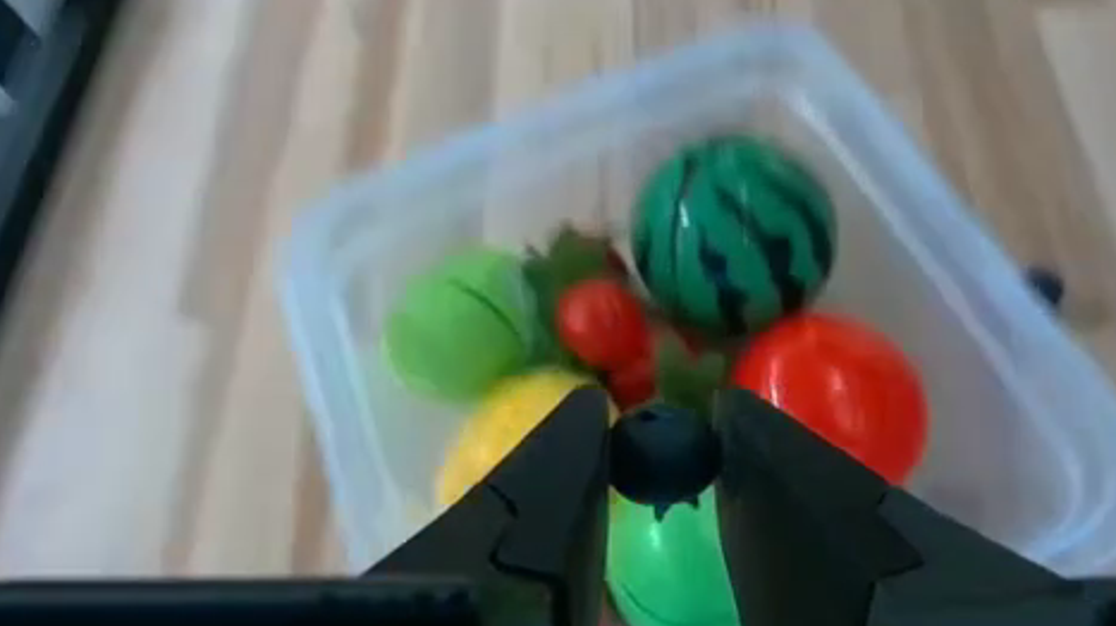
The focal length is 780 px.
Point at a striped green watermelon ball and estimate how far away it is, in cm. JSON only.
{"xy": [734, 235], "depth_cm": 21.2}
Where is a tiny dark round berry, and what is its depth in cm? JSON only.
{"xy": [665, 450], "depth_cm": 10.2}
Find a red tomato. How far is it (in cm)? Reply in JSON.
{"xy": [830, 393], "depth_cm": 20.1}
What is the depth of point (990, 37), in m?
0.312
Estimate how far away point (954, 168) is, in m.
0.284
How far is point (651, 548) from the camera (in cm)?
18.2
